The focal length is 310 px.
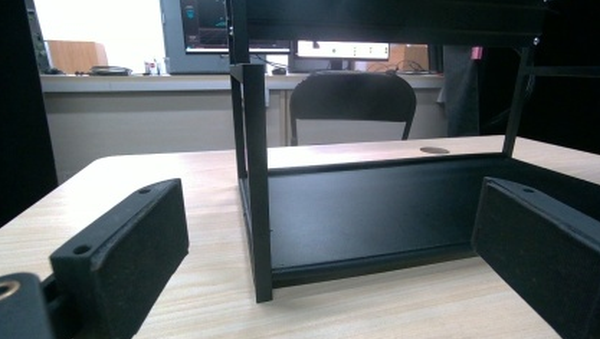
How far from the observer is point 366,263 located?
0.884 ft

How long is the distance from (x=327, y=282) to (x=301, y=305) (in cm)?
3.6

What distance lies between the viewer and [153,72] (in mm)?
1600

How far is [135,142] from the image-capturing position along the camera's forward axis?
1.48 meters

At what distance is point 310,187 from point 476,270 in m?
0.23

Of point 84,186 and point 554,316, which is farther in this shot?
point 84,186

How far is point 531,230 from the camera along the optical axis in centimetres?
7.3

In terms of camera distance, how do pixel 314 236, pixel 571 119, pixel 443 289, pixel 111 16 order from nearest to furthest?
pixel 443 289 → pixel 314 236 → pixel 571 119 → pixel 111 16

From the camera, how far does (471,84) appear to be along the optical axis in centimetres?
153.3

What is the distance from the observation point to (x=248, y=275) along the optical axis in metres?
0.27

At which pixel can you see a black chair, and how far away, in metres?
[351, 105], 1.142 metres

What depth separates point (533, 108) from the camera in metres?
1.34

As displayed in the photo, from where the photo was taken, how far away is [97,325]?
2.28 inches

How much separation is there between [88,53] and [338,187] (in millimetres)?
3990

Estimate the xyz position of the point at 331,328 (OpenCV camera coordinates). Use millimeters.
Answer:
(22, 109, 213)

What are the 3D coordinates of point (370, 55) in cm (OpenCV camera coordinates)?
(44.5, -72.2, 197.6)

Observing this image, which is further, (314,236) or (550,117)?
(550,117)

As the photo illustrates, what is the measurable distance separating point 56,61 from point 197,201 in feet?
13.27
